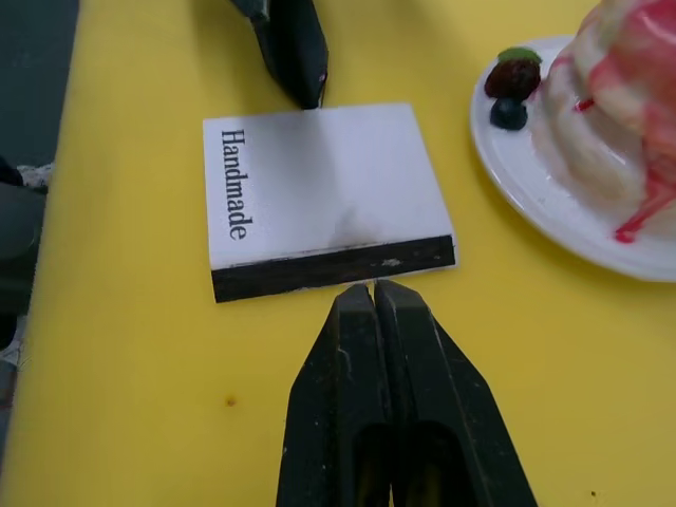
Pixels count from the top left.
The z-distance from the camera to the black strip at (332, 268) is 13.7 cm.
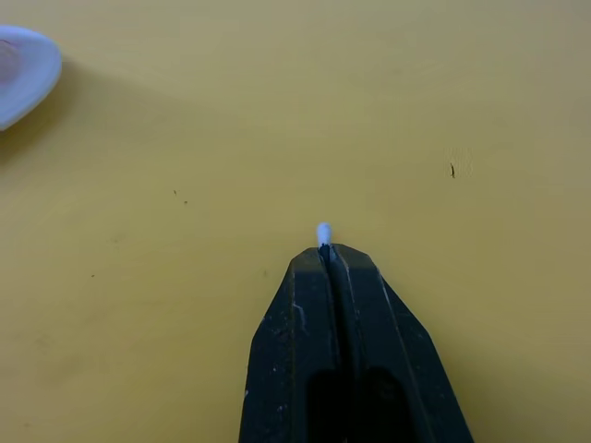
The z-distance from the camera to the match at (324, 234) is 10.4 cm.
